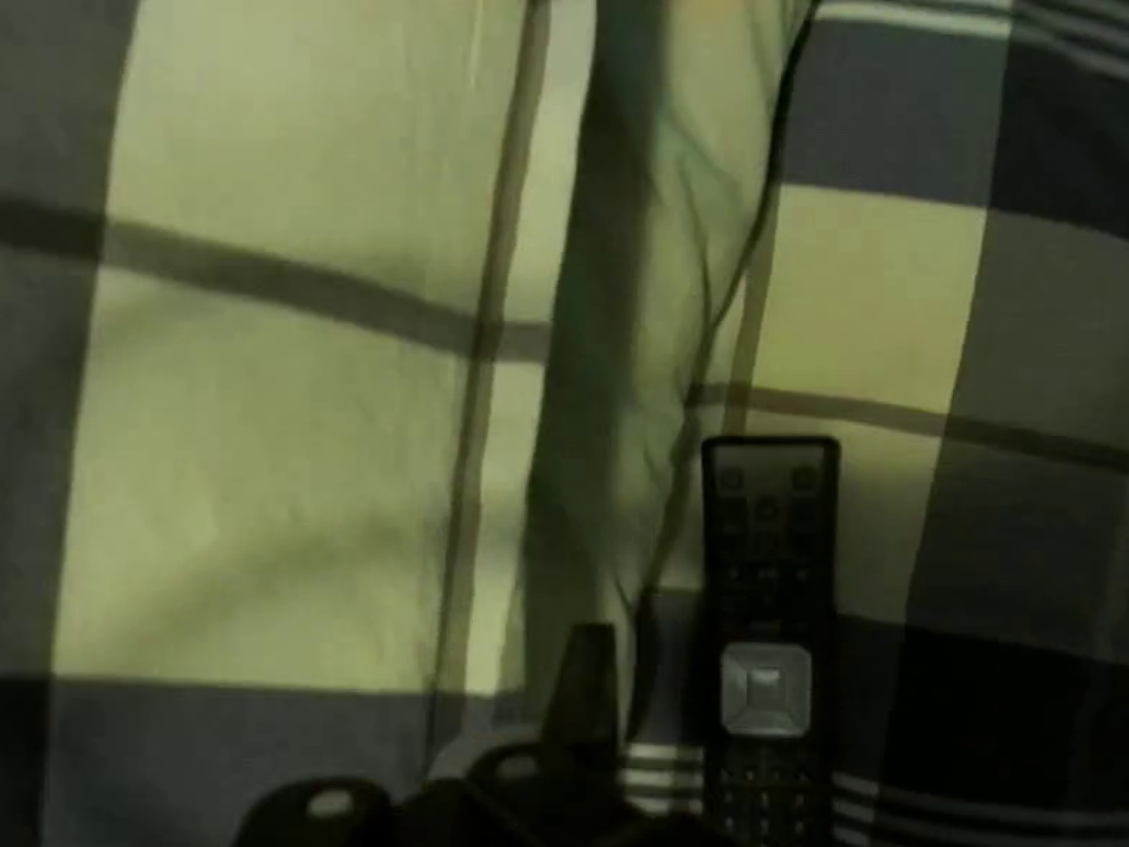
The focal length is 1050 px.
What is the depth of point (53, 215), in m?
0.18
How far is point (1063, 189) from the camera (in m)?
0.37
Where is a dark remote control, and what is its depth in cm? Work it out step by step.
Position in the image: (767, 475)
Edges: (704, 659), (830, 661)
Apparent size = √((830 − 704)² + (661 − 659)²) = 126 px
Real size ≈ 4.6 cm
Depth = focal length × real size ÷ apparent size = 1050 × 4.6 ÷ 126 = 38.3 cm
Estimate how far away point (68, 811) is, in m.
0.19
